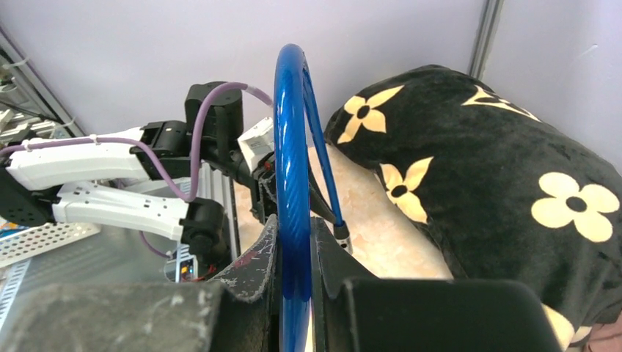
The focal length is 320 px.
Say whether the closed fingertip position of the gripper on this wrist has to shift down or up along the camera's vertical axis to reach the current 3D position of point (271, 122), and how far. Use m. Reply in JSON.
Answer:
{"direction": "up", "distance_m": 0.084}

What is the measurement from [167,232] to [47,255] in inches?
15.83

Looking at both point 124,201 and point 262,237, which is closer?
point 262,237

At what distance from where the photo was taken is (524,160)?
46.7 centimetres

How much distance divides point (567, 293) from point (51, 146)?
696 mm

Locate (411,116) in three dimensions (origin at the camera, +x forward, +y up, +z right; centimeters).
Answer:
(60.8, 11.7, 19.3)

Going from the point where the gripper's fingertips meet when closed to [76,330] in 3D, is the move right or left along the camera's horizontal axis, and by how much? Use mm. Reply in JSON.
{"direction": "left", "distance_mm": 19}

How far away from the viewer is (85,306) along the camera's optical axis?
0.032m

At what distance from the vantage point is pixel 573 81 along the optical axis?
631 mm

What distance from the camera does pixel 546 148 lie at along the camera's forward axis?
0.473 meters

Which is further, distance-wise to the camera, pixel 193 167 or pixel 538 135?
pixel 538 135

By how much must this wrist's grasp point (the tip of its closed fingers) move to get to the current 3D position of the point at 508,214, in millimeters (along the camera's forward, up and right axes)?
(289, -30, 278)

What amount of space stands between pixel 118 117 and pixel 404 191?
0.659 m

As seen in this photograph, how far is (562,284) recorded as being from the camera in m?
0.389

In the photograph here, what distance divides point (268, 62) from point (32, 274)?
2.292 feet

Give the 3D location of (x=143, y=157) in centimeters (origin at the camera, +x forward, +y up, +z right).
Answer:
(42.5, 2.8, -22.6)

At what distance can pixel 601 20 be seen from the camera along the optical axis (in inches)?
21.86

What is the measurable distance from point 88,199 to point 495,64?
949 mm

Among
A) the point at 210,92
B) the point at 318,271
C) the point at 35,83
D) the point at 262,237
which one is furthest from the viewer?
the point at 35,83

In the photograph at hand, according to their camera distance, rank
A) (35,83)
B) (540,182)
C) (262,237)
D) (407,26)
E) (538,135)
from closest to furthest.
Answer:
(262,237)
(540,182)
(538,135)
(35,83)
(407,26)

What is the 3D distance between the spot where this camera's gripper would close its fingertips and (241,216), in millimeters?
607

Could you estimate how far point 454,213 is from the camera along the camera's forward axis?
49.5 centimetres

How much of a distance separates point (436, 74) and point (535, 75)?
24.6 cm

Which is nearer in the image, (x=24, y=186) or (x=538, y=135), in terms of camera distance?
(x=24, y=186)

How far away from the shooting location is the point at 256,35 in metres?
0.683

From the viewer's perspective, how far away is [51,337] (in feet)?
0.099

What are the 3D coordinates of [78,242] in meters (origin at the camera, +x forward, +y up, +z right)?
(0.732, -0.150, -0.542)
